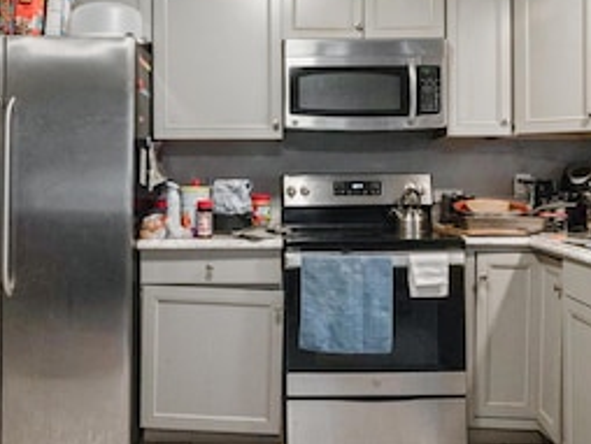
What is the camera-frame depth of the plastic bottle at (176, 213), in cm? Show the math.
Opposite edges: (173, 181), (176, 238)
Physical size across the line of sight ~ 26.2 cm
Apparent size = sqrt((176 - 173)**2 + (238 - 181)**2) = 57 px
Focal length ~ 650 px
Distance = focal length * physical size / apparent size = 650 * 26.2 / 57 = 298.8 cm
